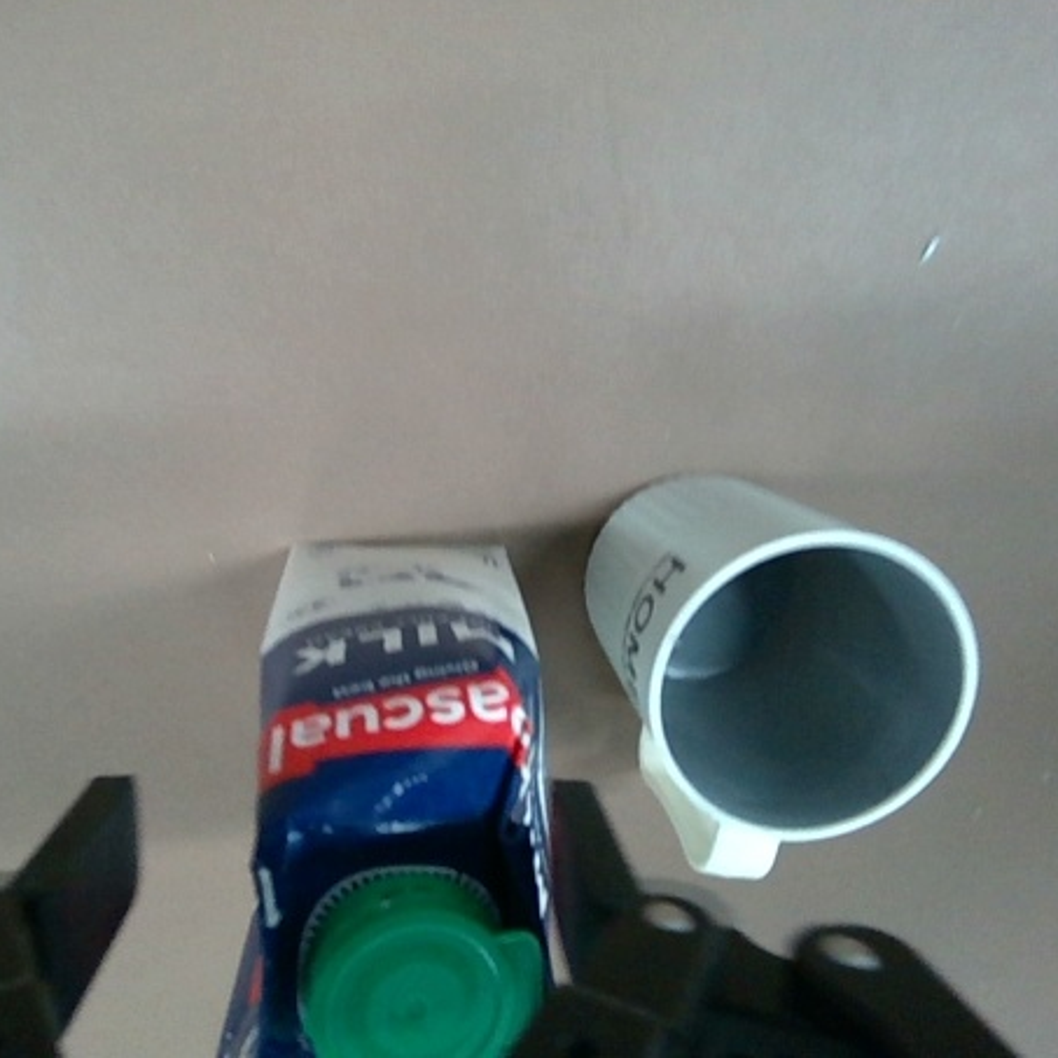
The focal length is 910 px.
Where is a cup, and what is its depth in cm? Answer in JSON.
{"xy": [792, 650], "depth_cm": 30.1}
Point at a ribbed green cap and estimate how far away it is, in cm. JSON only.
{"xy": [414, 975], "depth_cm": 12.3}
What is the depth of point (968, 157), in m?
0.288
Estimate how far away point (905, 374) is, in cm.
30.3
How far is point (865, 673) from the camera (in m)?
0.261
